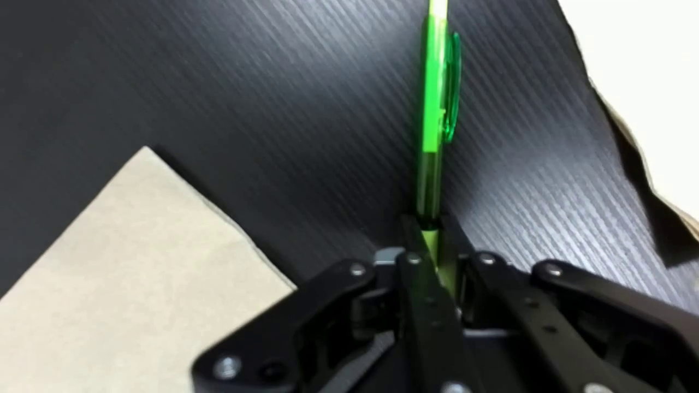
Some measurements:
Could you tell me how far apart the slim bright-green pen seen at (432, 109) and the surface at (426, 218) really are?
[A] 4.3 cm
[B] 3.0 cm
A
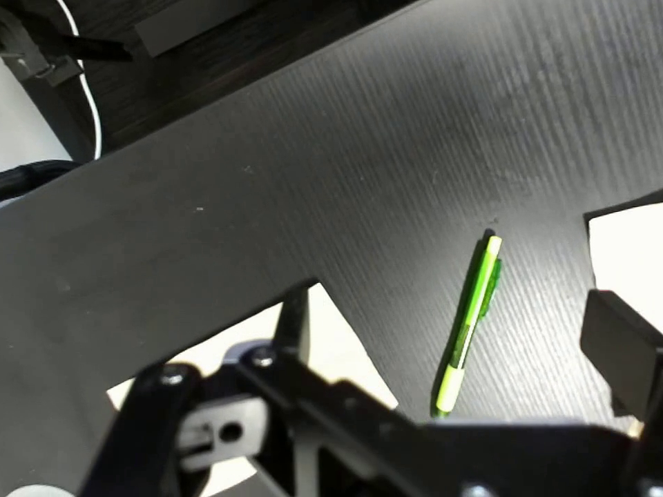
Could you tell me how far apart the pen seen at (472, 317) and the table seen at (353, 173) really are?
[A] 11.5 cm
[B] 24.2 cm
A
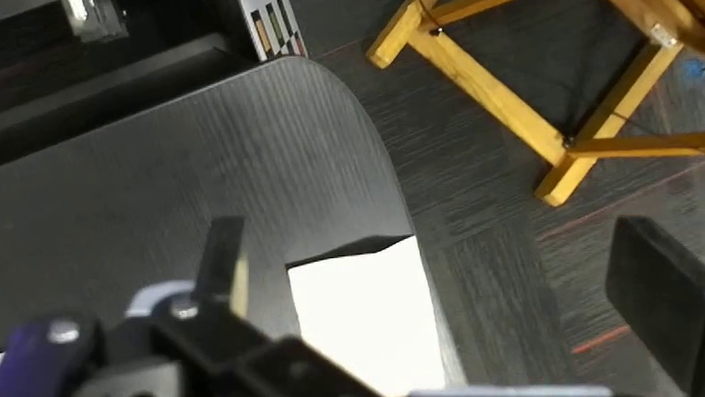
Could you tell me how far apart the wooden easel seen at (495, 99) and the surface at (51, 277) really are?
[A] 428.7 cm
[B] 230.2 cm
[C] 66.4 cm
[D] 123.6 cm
D
